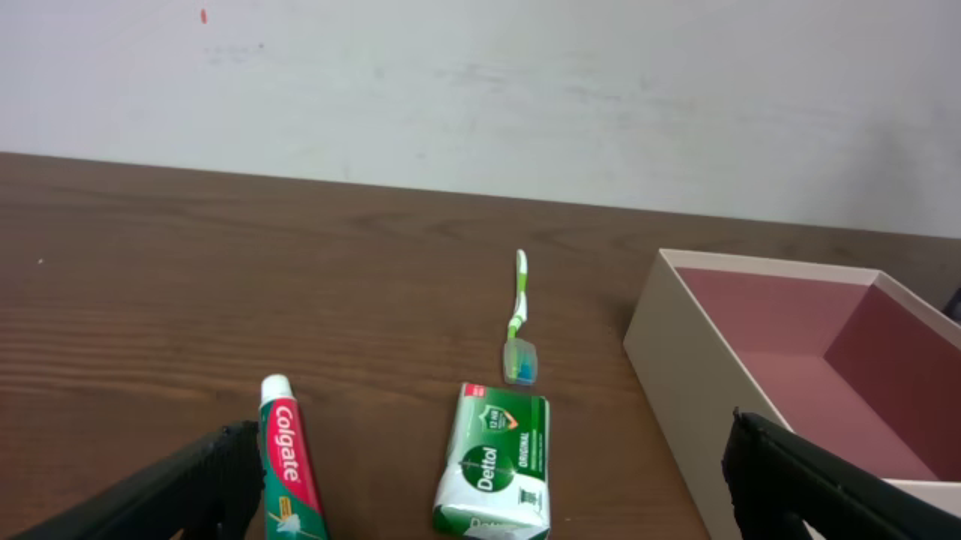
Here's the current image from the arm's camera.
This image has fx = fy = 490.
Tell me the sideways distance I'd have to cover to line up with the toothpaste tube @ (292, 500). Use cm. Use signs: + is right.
-9.3
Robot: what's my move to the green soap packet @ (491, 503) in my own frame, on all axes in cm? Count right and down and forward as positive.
[0.4, 13.4, 9.2]
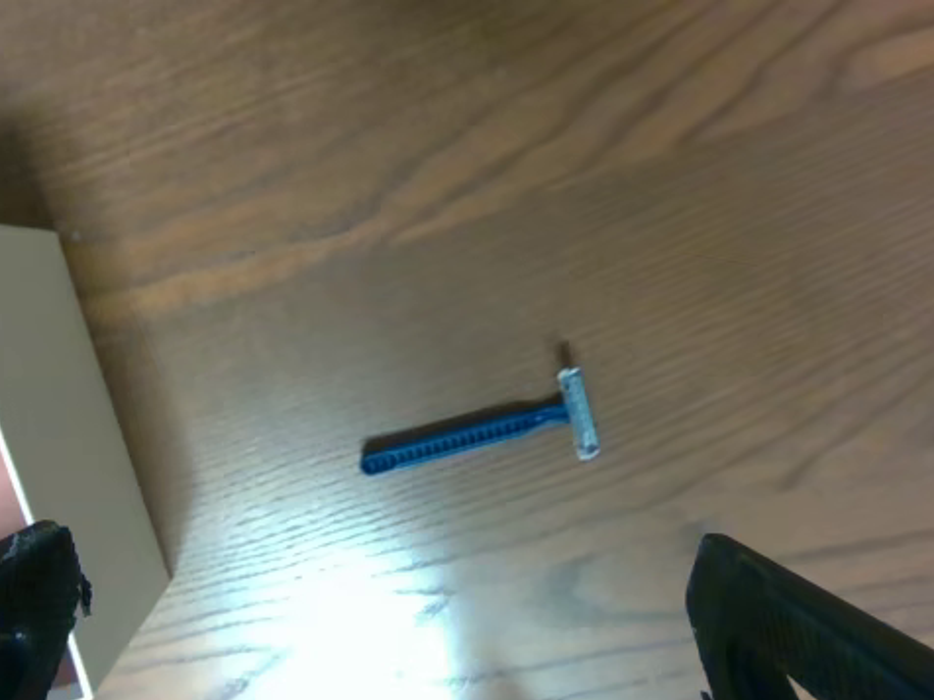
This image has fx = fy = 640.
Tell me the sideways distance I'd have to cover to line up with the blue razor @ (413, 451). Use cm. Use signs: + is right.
1.7
